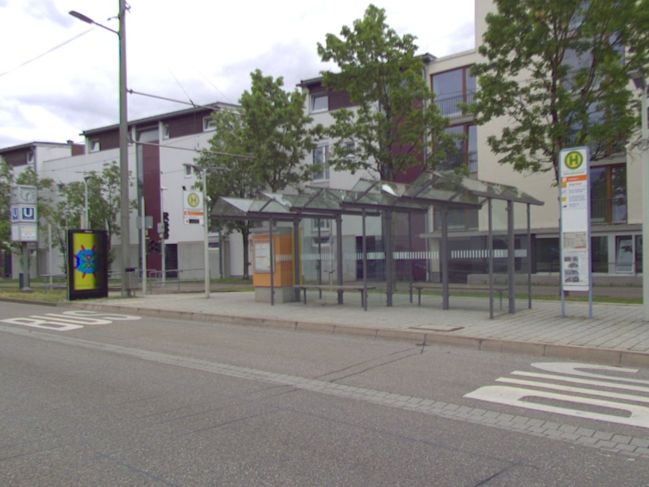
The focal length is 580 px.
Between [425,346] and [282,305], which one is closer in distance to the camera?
[425,346]

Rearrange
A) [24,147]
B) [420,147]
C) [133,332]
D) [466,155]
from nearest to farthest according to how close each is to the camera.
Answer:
[133,332] → [420,147] → [466,155] → [24,147]

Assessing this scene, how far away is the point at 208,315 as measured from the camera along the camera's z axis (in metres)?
13.4

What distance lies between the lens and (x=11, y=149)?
49693mm

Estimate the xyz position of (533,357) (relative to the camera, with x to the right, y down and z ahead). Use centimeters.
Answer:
(294, 156, 814)

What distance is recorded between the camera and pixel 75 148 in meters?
47.4

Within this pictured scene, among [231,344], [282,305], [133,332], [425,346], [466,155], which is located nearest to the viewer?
[425,346]

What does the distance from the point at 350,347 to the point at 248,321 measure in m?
3.61

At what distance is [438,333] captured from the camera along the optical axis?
9.36 m

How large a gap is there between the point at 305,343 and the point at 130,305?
8.23 meters

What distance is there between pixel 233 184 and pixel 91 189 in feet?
40.4

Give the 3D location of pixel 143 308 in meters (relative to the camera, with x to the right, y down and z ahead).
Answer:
(-4.85, 1.70, 15.56)

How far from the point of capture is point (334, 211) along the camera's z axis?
1432 cm

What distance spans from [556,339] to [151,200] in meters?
35.8

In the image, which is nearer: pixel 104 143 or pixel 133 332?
pixel 133 332

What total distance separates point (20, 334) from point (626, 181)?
24.3 m

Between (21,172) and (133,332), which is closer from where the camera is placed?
(133,332)

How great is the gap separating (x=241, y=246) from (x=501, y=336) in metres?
28.8

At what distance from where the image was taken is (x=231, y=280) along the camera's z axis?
3465 centimetres

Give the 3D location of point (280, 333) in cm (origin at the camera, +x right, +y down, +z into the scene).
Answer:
(-87, 171, 1137)

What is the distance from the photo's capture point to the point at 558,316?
10.9 metres

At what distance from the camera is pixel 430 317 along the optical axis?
1149cm

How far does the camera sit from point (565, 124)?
64.7ft
